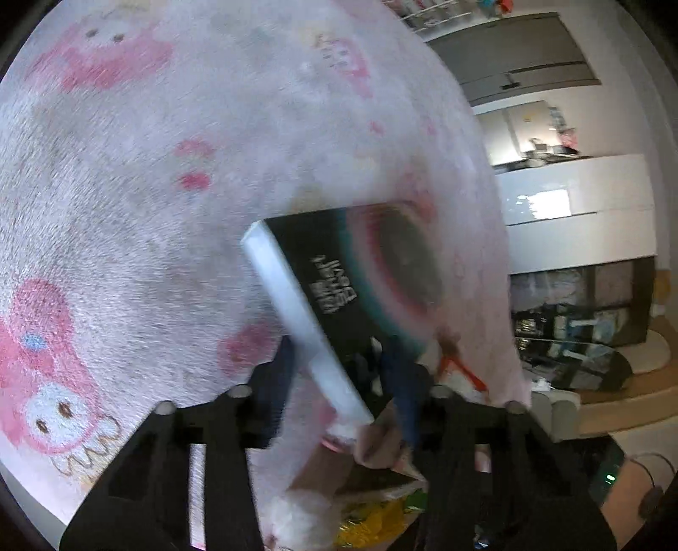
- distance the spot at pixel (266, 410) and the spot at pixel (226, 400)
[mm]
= 13
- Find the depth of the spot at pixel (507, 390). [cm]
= 84.4
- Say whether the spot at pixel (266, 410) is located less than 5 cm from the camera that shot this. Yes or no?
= No.
